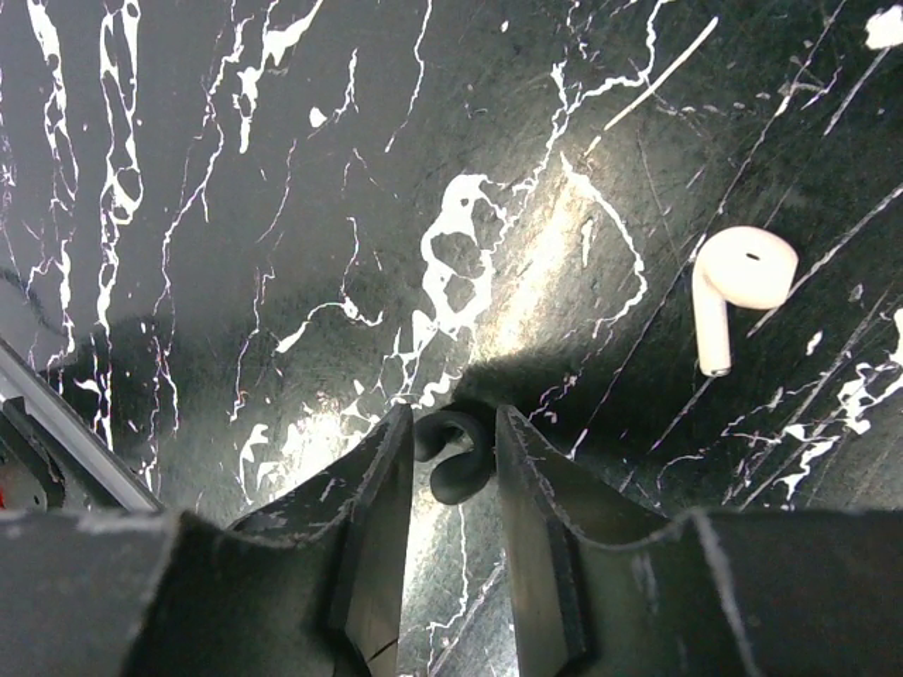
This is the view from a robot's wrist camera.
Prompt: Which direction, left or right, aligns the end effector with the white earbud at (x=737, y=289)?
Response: Right.

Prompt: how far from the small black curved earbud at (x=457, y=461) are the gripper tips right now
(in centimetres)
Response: 1.4 cm.

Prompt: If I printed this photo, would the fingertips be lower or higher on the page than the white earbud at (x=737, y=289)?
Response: Lower.

